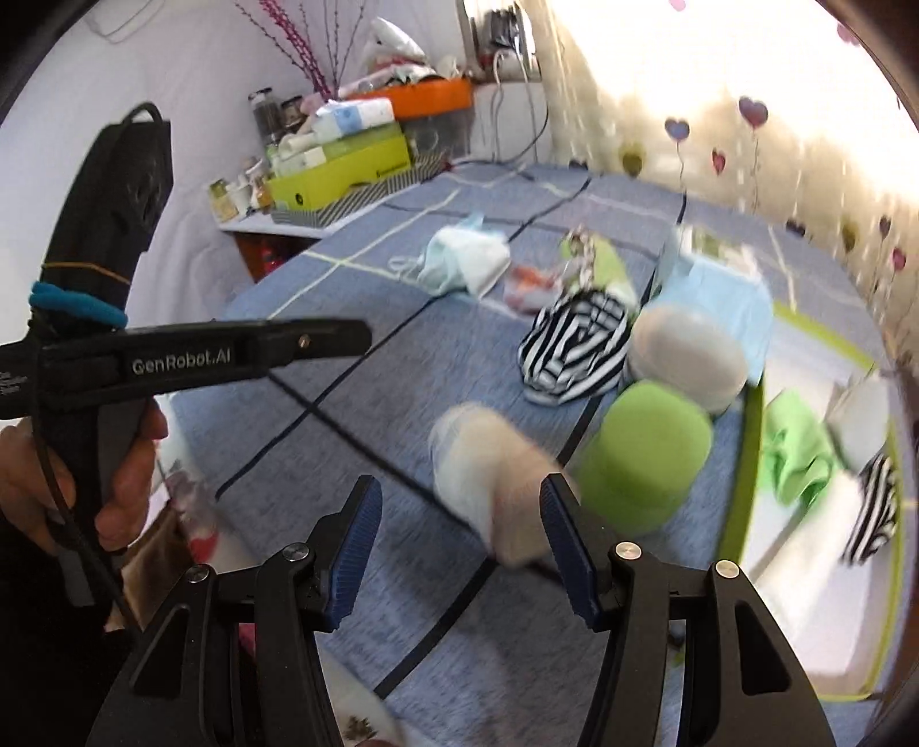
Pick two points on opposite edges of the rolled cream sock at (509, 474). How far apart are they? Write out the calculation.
Real size ≈ 5.0 cm
Edges: (462, 520), (539, 447)
Apparent size = sqrt((539 - 462)^2 + (520 - 447)^2) = 106 px
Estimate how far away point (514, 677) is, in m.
0.12
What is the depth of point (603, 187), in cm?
47.7
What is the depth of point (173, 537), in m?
0.18
